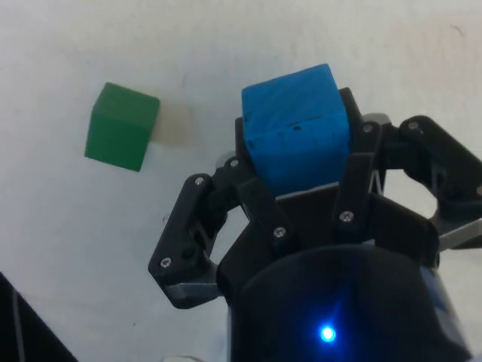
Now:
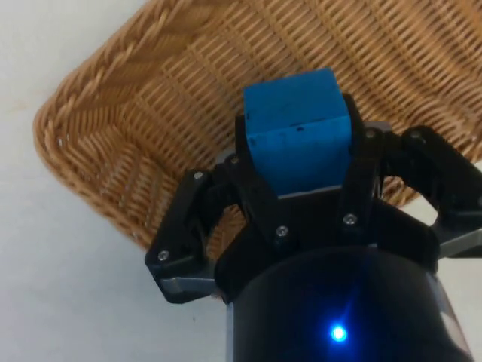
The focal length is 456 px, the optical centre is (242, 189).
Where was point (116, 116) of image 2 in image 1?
out of view
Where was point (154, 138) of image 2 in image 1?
out of view
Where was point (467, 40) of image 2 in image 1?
out of view
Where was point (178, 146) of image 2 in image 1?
out of view
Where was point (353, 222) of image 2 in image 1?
moved
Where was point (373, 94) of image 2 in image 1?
out of view
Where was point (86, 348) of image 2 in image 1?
[2, 34]
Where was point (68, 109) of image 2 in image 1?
out of view
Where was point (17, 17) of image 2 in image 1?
out of view
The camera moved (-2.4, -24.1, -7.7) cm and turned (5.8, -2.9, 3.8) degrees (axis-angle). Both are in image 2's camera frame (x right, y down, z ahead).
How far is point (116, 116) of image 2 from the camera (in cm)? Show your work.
Match in image 1: out of view, so can't triangulate
Estimated depth ~ 31.6 cm
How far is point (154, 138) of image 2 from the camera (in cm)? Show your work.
Match in image 1: out of view, so can't triangulate
Estimated depth ~ 32.6 cm
